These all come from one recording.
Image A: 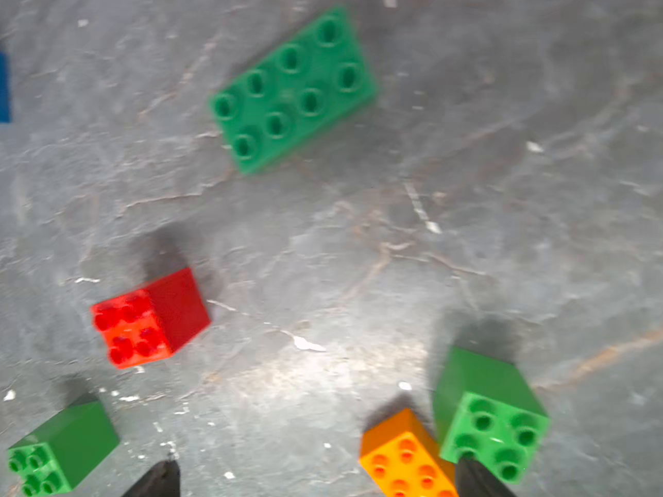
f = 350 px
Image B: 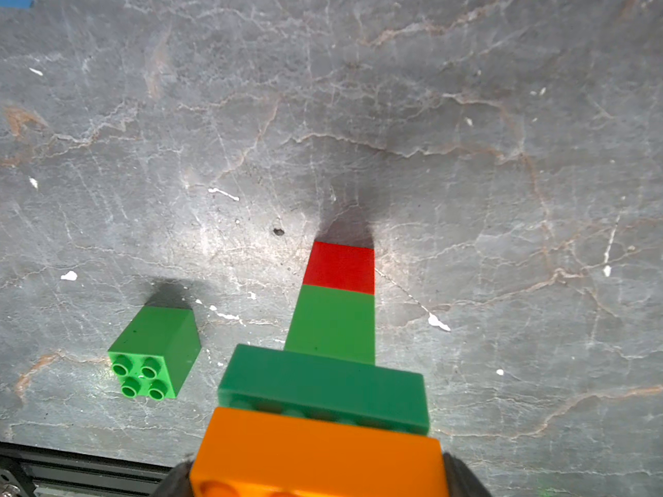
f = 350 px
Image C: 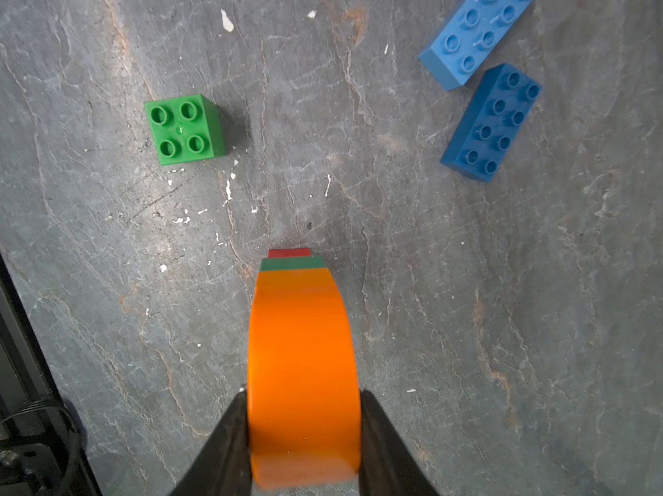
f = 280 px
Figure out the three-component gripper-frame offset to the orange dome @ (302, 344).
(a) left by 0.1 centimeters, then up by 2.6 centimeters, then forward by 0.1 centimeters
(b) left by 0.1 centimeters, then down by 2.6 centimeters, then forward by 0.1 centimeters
a

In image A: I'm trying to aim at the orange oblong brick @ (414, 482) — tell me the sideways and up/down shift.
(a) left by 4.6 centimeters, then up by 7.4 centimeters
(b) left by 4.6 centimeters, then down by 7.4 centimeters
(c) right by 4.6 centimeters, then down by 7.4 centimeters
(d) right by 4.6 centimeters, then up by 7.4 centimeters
c

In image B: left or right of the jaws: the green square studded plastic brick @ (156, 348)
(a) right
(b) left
b

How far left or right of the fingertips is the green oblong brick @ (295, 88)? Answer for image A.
Left by 1.1 centimeters.

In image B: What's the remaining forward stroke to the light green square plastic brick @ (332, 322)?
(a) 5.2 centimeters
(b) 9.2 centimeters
a

